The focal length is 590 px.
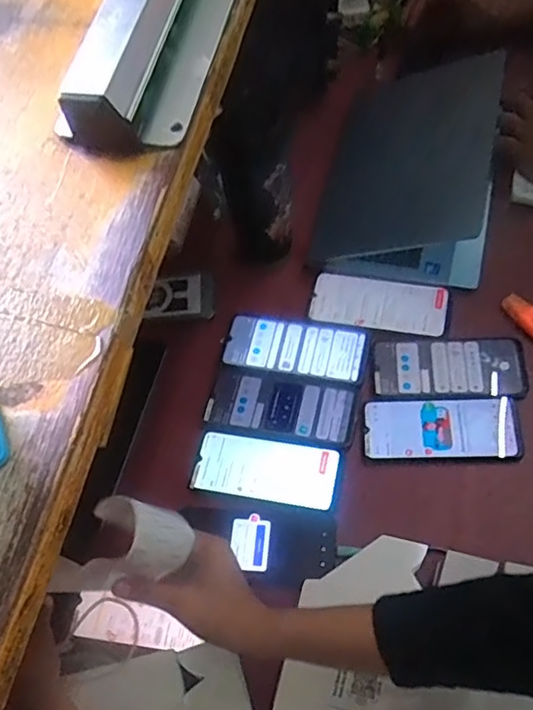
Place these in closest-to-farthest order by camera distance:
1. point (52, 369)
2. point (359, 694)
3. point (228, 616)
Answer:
point (52, 369)
point (228, 616)
point (359, 694)

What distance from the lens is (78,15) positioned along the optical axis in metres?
0.32

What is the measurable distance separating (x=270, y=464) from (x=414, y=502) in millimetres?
162

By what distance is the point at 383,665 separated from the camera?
41.5cm

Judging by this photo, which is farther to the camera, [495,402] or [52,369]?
[495,402]

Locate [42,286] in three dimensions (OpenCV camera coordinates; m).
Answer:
(-0.082, -0.022, 0.226)

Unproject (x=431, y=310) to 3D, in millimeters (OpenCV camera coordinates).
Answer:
(197, -44, 721)

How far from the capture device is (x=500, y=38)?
0.99m

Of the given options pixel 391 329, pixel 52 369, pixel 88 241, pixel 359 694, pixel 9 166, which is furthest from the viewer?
pixel 391 329

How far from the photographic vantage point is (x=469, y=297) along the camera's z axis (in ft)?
2.40

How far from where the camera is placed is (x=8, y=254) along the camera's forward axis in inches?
9.30

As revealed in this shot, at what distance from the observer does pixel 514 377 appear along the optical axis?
66.0cm

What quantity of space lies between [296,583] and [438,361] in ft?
1.00

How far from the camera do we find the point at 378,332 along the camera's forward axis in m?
0.72

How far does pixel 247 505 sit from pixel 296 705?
203mm

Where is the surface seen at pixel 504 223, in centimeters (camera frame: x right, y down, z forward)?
(30.3, -15.5, 79.3)

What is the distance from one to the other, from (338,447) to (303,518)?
0.296ft

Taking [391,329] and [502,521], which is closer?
[502,521]

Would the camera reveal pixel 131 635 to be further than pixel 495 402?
No

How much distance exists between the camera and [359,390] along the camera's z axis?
0.67 meters

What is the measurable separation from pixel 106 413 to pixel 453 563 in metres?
0.42

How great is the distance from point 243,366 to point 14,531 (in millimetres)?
530

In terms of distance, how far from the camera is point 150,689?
48.7cm
